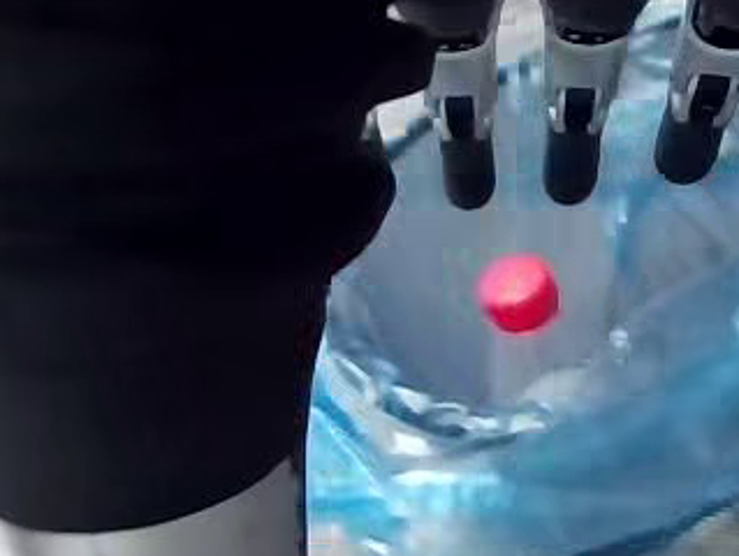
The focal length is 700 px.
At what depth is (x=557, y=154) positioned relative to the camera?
243 mm

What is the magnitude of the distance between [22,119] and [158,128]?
0.045ft

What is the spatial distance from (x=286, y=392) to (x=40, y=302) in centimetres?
4.0

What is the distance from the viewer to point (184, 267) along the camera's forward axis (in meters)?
0.101

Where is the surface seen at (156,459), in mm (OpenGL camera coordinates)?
(-33, -28, -116)

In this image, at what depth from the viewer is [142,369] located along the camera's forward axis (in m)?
0.107

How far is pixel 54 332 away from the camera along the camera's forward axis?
0.101 meters

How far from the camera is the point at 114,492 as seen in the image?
11.8 cm

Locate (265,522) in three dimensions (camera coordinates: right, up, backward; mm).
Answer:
(-19, -44, -131)

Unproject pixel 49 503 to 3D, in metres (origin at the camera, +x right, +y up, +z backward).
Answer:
(-0.049, -0.035, -0.119)

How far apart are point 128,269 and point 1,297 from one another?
16mm

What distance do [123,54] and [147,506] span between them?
0.072 m

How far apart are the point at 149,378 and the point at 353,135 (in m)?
0.046

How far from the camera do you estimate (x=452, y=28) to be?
17.4 centimetres

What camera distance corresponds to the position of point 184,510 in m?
0.122

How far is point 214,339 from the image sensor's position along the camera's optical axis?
10.8 centimetres

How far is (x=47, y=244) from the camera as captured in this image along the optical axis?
97 mm
